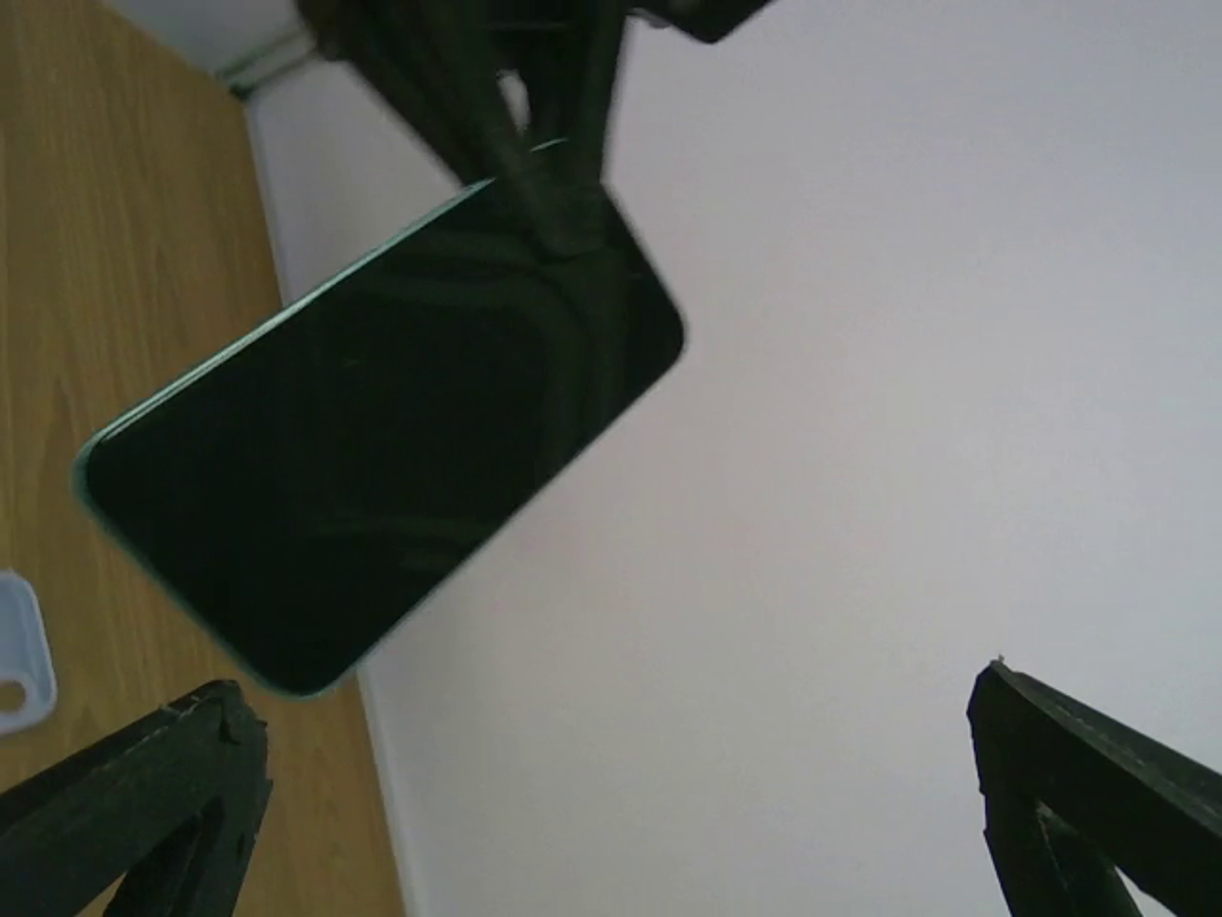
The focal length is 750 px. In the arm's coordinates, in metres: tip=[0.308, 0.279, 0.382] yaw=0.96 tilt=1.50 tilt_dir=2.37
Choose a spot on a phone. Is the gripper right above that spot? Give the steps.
Phone: pixel (302, 486)
Where the gripper would land: left of the image
Offset right in the image ≈ -0.015 m, ignoring height (the point only appears right of the landing spot because of the viewpoint)
Offset up in the image ≈ 0.067 m
Image right, in the arm's axes = (cos(yaw), sin(yaw)) = (cos(0.96), sin(0.96)) = (0.574, 0.819)
Image up, in the arm's axes = (-sin(yaw), cos(yaw)) = (-0.819, 0.574)
Move = offset right × image right + offset up × image up = -0.015 × (0.574, 0.819) + 0.067 × (-0.819, 0.574) = (-0.063, 0.026) m
Target = tip + move = (0.308, 0.279) + (-0.063, 0.026) = (0.245, 0.305) m
Length of the move = √((-0.063)² + 0.026²) = 0.068 m
Lined up (within 0.02 m)? 0.068 ≥ 0.02, so no
